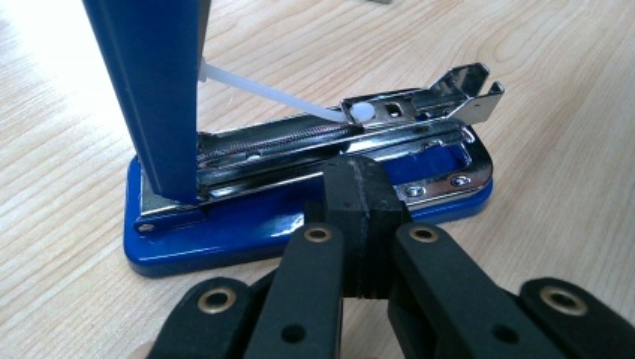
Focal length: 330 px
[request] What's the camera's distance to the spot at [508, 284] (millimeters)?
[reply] 110 mm.
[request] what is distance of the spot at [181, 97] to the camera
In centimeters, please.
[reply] Close to 7 cm.
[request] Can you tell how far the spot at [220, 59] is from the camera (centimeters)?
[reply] I'd estimate 17 cm.
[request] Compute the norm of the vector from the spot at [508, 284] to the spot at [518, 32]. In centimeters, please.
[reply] The distance is about 16 cm.
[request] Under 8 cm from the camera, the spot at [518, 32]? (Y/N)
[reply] N
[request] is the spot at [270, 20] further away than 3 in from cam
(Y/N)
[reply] Y
